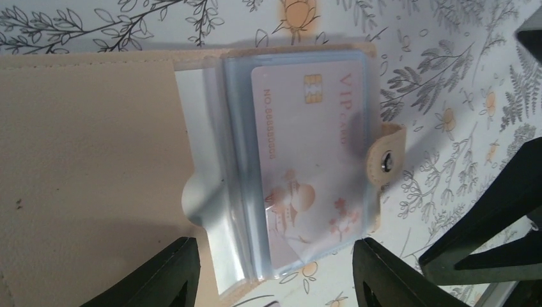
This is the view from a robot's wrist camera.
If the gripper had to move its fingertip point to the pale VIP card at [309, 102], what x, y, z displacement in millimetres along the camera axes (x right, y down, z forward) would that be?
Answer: (14, -55, 18)
